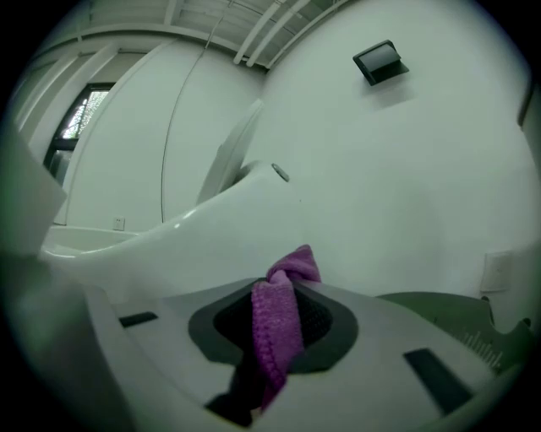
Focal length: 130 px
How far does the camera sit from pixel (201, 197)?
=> 0.145 meters
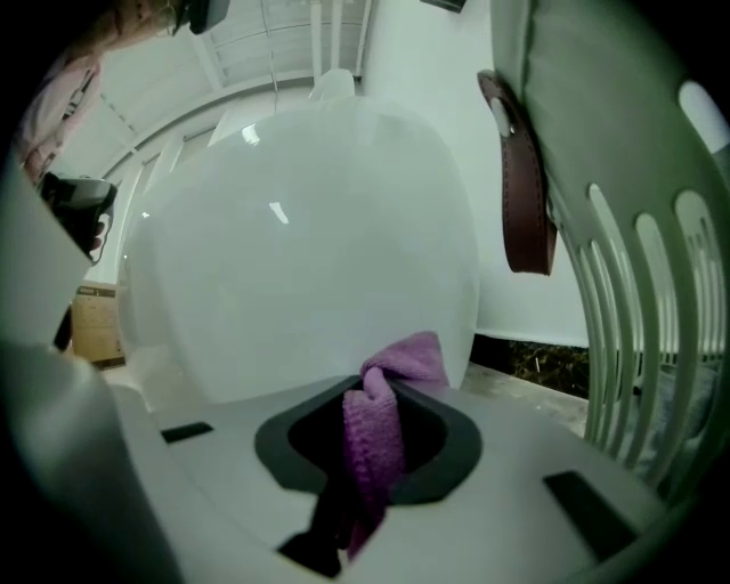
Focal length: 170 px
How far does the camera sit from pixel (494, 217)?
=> 0.340 meters
